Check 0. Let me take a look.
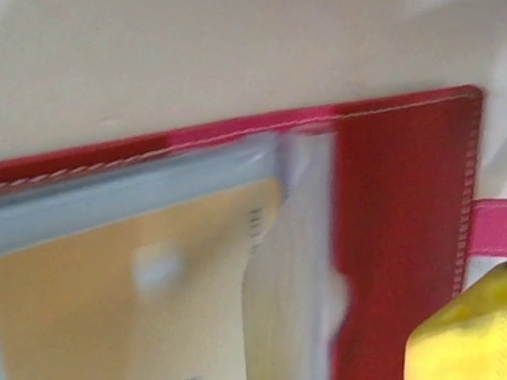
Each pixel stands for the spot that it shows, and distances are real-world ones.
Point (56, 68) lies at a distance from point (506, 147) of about 160 mm.
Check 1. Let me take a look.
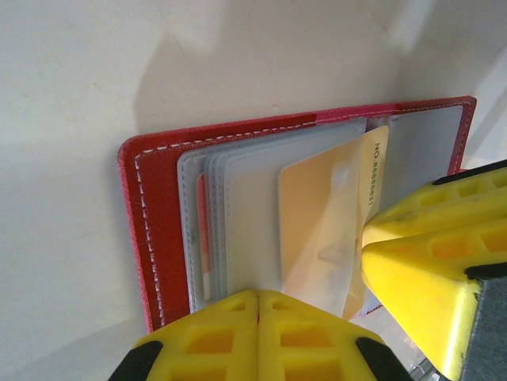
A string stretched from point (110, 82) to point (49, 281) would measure 45 mm.
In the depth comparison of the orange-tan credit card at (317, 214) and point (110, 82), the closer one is point (110, 82).
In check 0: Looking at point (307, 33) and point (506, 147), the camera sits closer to point (307, 33).
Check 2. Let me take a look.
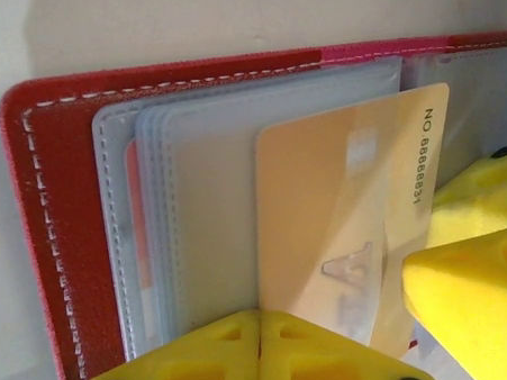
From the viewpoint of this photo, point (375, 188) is 103 mm away.
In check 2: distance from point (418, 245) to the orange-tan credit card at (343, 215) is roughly 36 mm
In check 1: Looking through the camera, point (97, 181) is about 67 mm away.
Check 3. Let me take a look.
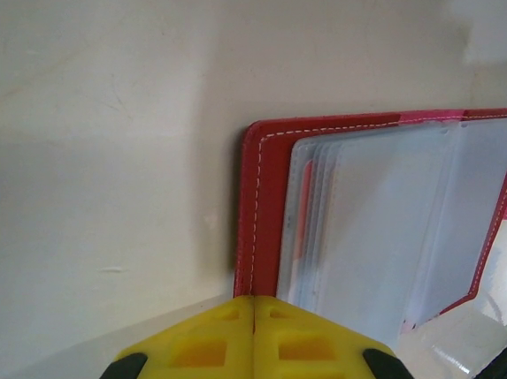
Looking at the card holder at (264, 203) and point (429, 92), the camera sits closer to the card holder at (264, 203).
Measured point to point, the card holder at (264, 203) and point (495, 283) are 253 mm apart.
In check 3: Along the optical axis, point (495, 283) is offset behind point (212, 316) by 177 mm.
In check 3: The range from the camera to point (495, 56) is 143 mm.
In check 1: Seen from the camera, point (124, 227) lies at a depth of 74 mm.
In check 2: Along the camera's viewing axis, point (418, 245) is 123 mm out.
